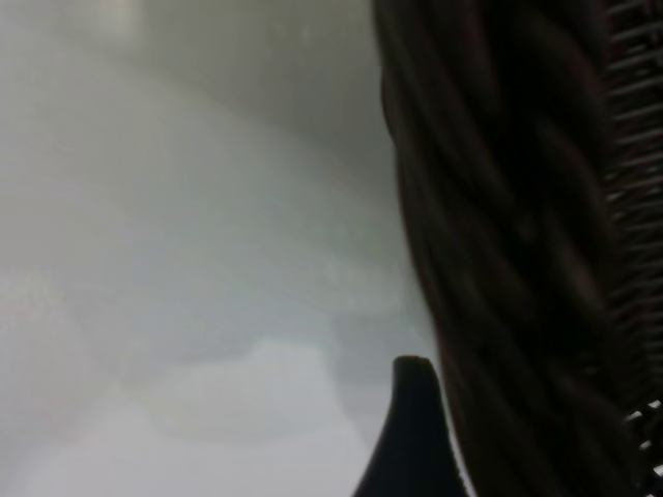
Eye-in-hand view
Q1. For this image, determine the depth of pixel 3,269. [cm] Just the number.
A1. 14.7

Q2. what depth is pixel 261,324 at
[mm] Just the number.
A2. 168

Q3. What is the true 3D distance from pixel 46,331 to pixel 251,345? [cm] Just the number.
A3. 5.0

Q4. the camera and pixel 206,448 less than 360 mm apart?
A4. Yes

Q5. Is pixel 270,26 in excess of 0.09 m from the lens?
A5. Yes

